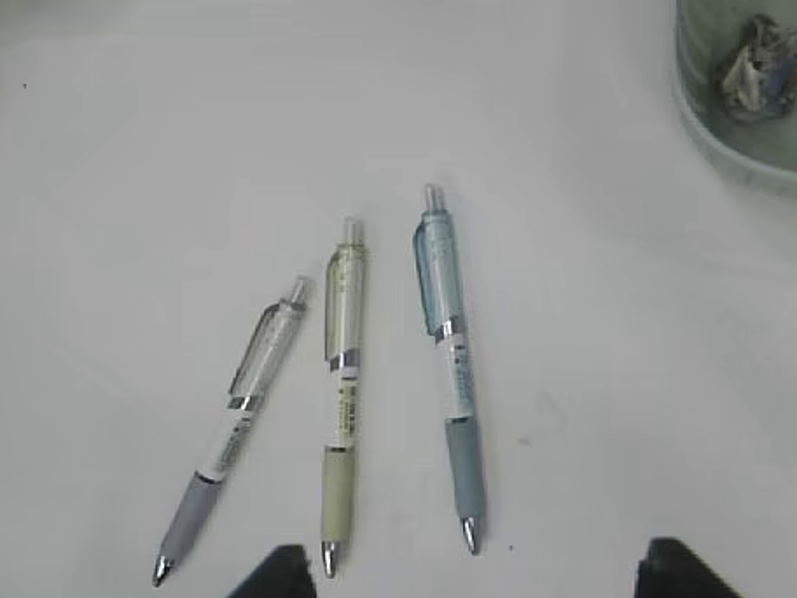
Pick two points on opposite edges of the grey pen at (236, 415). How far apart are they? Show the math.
True span ~ 15.0 cm
Edges: (157, 587), (300, 279)
Span in the image = sqrt((300 - 157)**2 + (587 - 279)**2) = 340 px
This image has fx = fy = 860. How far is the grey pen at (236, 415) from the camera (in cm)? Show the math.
Distance from the camera = focal length * true span / span in the image = 860 * 15.0 / 340 = 37.9 cm
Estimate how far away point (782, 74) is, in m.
0.30
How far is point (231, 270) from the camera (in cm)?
37.0
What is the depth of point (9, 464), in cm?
39.9
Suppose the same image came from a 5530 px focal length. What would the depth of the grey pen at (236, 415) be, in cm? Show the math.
Distance from the camera = focal length * true span / span in the image = 5530 * 15.0 / 340 = 244.0 cm
